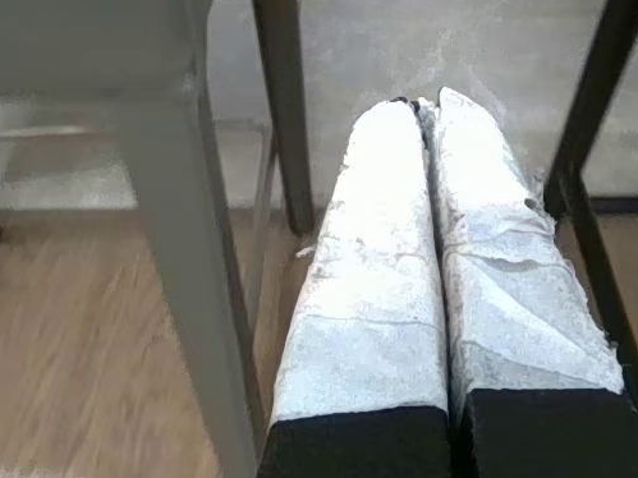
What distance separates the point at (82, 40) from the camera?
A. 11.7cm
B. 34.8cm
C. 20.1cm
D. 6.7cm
B
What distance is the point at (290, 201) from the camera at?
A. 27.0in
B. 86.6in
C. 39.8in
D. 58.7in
C
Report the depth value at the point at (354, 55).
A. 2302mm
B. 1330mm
B
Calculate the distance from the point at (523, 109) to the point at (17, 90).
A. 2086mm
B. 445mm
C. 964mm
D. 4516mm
C
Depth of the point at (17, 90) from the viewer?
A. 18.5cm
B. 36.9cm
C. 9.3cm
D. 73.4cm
B
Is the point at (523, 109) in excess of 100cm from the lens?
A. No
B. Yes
B
